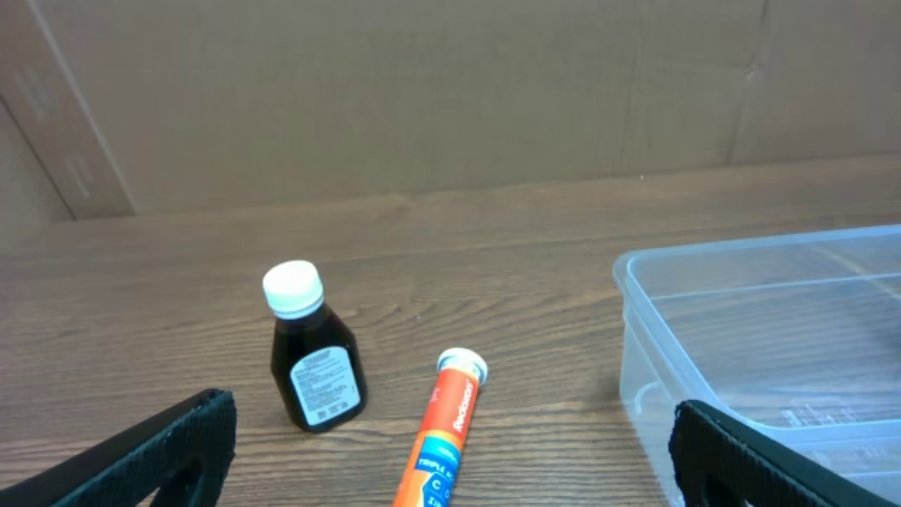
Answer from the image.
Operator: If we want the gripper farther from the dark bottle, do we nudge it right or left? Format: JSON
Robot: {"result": "right"}
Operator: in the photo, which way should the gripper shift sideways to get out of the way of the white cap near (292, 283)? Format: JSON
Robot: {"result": "right"}
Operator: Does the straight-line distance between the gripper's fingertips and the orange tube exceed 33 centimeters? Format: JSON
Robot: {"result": false}
